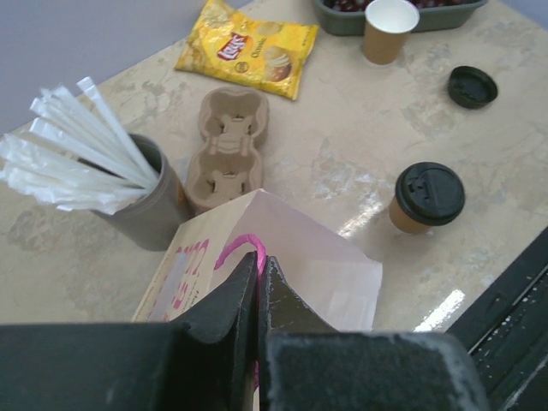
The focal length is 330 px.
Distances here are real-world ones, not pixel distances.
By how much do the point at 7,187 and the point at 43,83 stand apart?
0.185 m

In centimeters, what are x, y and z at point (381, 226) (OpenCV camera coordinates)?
(15.7, 2.8, 51.5)

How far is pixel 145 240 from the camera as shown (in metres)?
0.451

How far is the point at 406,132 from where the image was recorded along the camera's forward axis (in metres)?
0.582

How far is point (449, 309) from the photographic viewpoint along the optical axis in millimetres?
467

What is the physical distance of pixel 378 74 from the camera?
0.633 meters

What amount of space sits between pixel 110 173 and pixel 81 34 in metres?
0.328

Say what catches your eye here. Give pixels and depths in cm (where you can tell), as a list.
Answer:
- paper bag (291, 257)
- loose black lid (473, 86): 61.3 cm
- takeout coffee (425, 199): 42.3 cm

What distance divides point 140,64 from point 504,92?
0.695m

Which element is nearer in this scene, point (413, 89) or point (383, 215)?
point (383, 215)

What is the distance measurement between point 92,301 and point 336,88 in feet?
1.763

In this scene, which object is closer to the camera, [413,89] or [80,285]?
[80,285]

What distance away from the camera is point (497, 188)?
1.772 ft

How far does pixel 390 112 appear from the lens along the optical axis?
1.966ft

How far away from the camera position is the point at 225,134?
0.498 meters

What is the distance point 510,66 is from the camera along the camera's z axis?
64.3 centimetres

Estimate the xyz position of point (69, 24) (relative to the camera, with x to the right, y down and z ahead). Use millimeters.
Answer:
(-335, -293, 527)

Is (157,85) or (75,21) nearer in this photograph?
(75,21)
